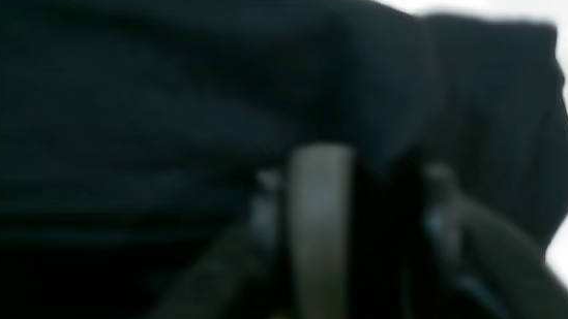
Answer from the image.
Question: Depth of the surface at <498, 260> from the viewer? Tell me briefly.
Answer: About 3.0 inches.

Question: In this picture, how far from the camera is the surface at <234, 103>? Tell me briefly.
Answer: Its depth is about 5.4 inches.

Question: i need the depth for the surface at <261, 33>
Tell me briefly.
Answer: 5.4 inches or so.

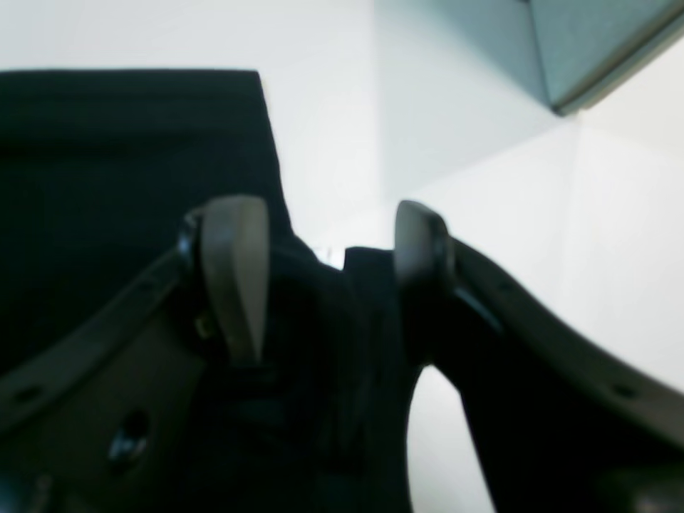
Question: Depth of the surface at <327, 231> from the viewer? Tell me briefly.
Answer: About 8.0 inches.

Question: In this picture, how far from the camera is the surface at <192, 153>? Tell me briefly.
Answer: Its depth is about 7.7 inches.

Question: i need the depth for the surface at <182, 149>
Tell me briefly.
Answer: 7.7 inches or so.

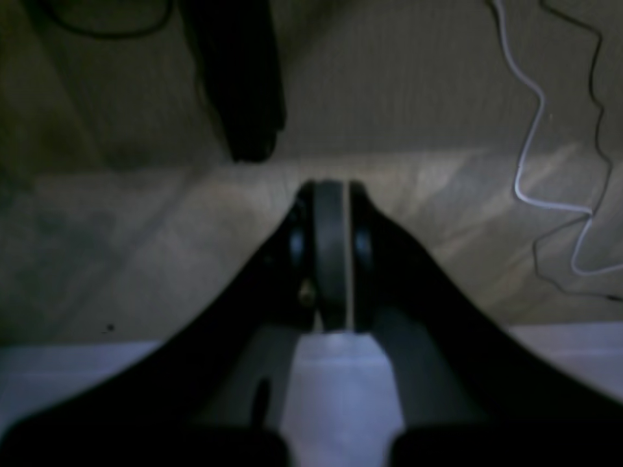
Question: Depth of the surface at <337, 432> from the viewer? Tell me briefly.
Answer: About 39.3 inches.

Question: In this picture, how far from the camera is the surface at <391, 45>? Tell me briefly.
Answer: Its depth is about 23.1 inches.

Question: i need the depth for the surface at <601, 345>
Tell me briefly.
Answer: 41.8 inches or so.

